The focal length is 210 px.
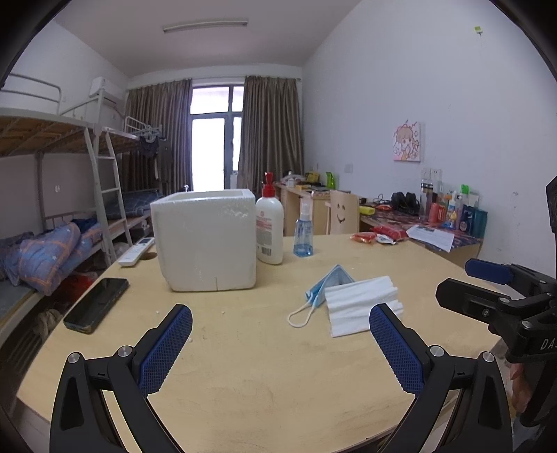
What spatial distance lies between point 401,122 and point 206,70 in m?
3.476

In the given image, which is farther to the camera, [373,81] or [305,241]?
[373,81]

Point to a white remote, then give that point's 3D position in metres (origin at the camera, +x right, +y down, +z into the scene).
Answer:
(136, 246), at (-0.391, 0.012, 0.492)

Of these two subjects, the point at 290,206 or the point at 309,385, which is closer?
the point at 309,385

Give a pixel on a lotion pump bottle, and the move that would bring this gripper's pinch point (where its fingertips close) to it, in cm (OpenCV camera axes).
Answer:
(269, 230), offset (-2.2, -5.9, 31.5)

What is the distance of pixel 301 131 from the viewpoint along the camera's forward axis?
11.367 feet

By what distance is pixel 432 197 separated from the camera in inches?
38.48

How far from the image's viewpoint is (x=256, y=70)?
9.686 feet

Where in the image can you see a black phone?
(96, 304)

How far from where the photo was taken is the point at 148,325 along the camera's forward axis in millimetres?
253

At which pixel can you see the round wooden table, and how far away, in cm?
[265, 376], 19.7 cm

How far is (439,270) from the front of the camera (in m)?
0.438

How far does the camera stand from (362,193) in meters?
1.929

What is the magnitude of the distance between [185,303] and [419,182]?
1.511 m

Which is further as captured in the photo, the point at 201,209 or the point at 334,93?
the point at 334,93

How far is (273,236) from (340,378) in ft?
1.020

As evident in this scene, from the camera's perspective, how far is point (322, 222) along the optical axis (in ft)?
6.052

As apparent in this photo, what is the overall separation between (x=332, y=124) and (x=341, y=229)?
1.849 metres

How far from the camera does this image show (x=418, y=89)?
3.193ft

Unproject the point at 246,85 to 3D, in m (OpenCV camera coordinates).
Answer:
(-0.580, -2.745, 3.002)

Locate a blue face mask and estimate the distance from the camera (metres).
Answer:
(331, 283), 0.335 metres

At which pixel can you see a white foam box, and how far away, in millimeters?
(205, 240), 326 millimeters

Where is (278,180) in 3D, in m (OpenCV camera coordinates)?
(-0.029, -1.073, 3.636)
